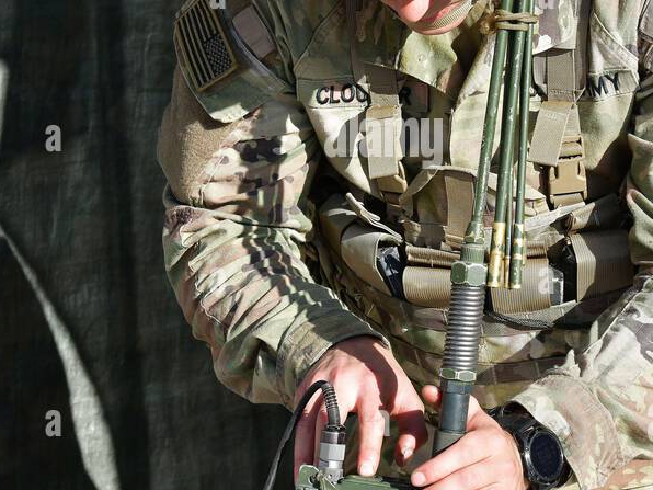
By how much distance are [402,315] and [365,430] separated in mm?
363

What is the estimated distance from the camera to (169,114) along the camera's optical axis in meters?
2.01

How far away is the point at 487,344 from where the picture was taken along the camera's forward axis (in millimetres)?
1957

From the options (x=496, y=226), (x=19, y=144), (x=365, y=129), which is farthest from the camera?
(x=19, y=144)

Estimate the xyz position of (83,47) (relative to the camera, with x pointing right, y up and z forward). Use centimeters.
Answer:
(-41, 34, 253)

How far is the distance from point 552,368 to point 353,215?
39 cm

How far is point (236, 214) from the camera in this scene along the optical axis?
6.54ft

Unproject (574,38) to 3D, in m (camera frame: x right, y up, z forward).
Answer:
(0.30, 0.25, 1.78)

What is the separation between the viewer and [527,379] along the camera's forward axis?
196 centimetres

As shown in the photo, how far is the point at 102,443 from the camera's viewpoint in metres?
2.67

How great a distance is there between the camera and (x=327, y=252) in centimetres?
210

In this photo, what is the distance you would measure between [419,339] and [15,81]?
0.87 m

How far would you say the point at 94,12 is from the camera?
8.30ft

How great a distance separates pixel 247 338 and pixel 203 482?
39.9 inches

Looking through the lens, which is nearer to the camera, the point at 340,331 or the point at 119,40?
the point at 340,331

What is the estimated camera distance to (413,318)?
199 centimetres

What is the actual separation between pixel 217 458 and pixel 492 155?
1.33 meters

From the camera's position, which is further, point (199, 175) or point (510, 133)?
point (199, 175)

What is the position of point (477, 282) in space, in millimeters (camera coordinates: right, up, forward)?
(161, -40, 1572)

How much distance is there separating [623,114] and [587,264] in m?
0.20

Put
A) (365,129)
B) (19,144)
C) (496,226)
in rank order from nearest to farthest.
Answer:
(496,226)
(365,129)
(19,144)

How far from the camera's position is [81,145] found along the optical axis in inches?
101
